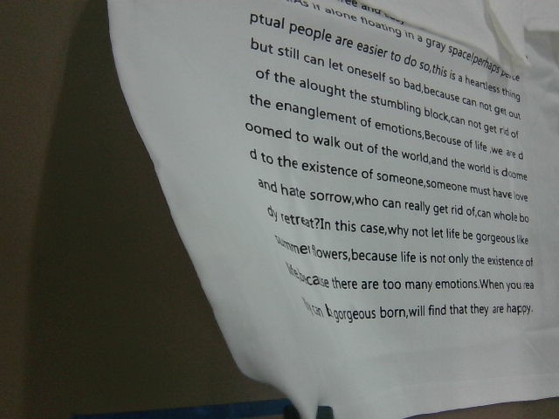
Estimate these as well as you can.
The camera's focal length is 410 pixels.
What's the camera depth reading for the point at (105, 260)? Measure in mm.
249
Please identify which of the point at (480, 73) and the point at (268, 203) is nearest the camera.
point at (268, 203)
Does the point at (7, 261) fall at a range of less than 110 mm from the camera? Yes or no?
No.
